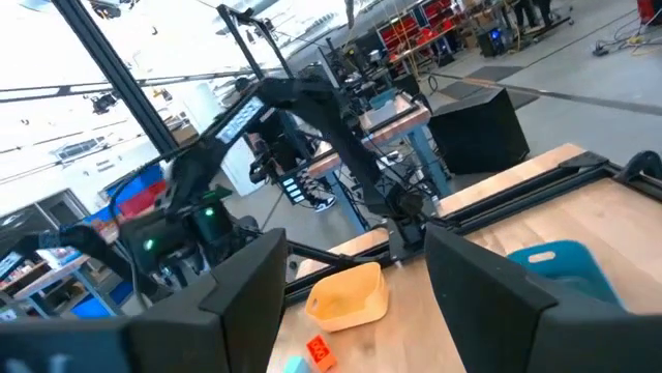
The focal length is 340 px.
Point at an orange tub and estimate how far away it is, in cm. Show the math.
Position in the image: (348, 298)
Edges: (306, 313), (386, 286)
Span in the image = sqrt((386 - 306)^2 + (313 - 286)^2) = 84 px
Physical span: about 16.2 cm
Depth = focal length * physical span / span in the image = 340 * 16.2 / 84 = 65.6 cm
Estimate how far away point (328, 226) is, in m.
2.973
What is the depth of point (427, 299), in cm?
57.5
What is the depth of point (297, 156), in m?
2.145
